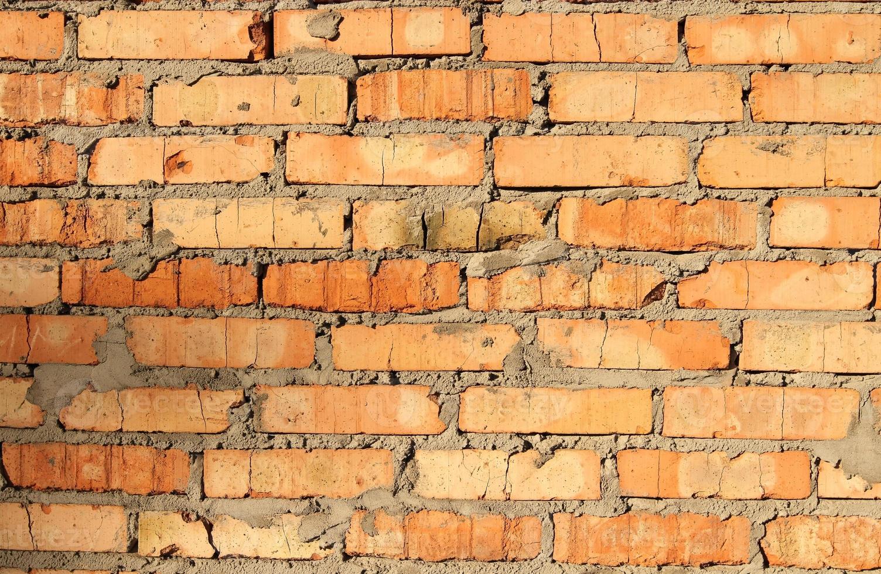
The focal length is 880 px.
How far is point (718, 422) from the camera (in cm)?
110.7
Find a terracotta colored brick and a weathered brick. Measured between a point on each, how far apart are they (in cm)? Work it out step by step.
Terracotta colored brick: at (376, 31), depth ≈ 112.4 cm
Weathered brick: at (657, 224), depth ≈ 110.8 cm
Gap across the image ≈ 43.5 cm
Depth gap = 112.4 − 110.8 = 1.6 cm
Distance = √(gap across the image² + depth gap²) = √(43.5² + 1.6²) = 43.5 cm
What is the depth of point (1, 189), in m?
1.137
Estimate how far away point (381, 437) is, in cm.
112.0
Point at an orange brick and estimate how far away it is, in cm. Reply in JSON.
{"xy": [779, 285], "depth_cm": 110.2}
